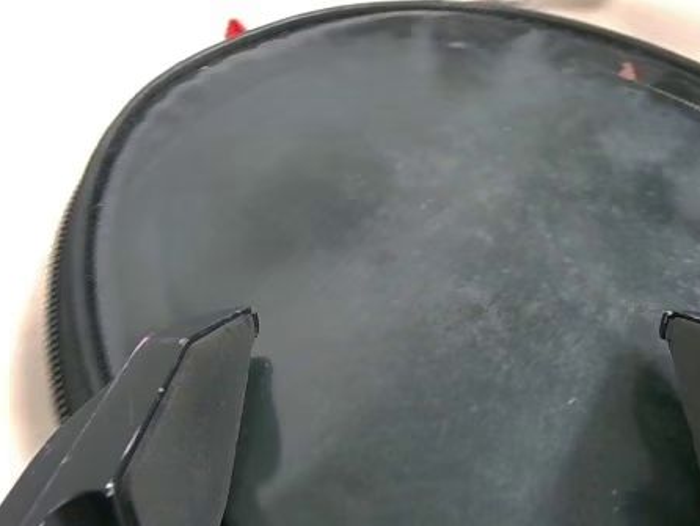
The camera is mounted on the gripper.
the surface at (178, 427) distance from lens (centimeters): 7.1
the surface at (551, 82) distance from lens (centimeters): 17.1
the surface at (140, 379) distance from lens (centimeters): 7.3
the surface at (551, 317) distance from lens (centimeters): 11.5
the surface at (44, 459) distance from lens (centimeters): 6.4
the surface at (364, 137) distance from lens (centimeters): 15.0
